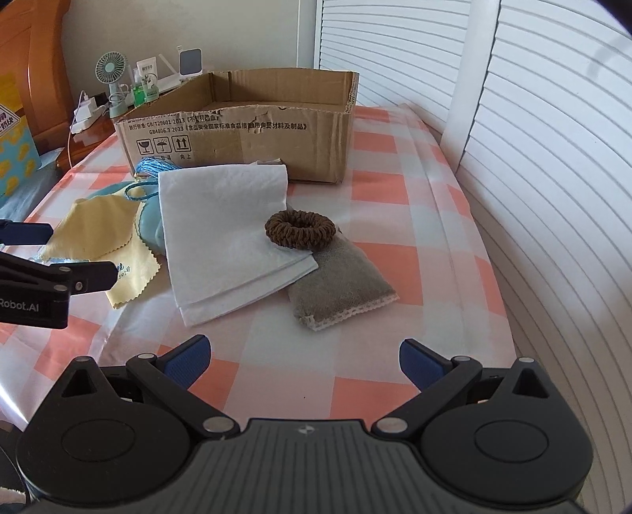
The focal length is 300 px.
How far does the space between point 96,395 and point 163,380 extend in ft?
0.07

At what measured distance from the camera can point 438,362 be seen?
10.1 cm

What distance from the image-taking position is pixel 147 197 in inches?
7.78

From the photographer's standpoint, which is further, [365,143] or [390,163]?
[365,143]

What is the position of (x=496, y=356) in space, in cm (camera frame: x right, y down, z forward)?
(12.7, 5.7, 16.3)

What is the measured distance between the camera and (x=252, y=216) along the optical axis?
216 mm

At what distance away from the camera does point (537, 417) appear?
0.167 feet

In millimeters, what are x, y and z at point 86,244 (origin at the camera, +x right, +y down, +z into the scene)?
(-184, -22, 194)

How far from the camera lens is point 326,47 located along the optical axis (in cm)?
74.4

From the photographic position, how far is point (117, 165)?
1.072 feet

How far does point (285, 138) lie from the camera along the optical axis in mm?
244

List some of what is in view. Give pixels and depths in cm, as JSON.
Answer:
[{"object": "folded white cloth", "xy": [225, 237], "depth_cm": 20.4}, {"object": "yellow cloth", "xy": [103, 233], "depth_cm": 20.4}, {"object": "brown scrunchie", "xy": [300, 229], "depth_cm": 18.9}, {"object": "open cardboard box", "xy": [245, 131], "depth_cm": 24.1}, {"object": "grey sachet", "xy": [340, 289], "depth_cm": 18.2}]

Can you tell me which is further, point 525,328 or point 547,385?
point 525,328

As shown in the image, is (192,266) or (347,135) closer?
(192,266)

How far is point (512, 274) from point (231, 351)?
34.4 cm

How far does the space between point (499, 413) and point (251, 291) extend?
157 mm

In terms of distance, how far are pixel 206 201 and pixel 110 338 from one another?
0.392 ft

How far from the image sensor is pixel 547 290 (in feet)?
0.85
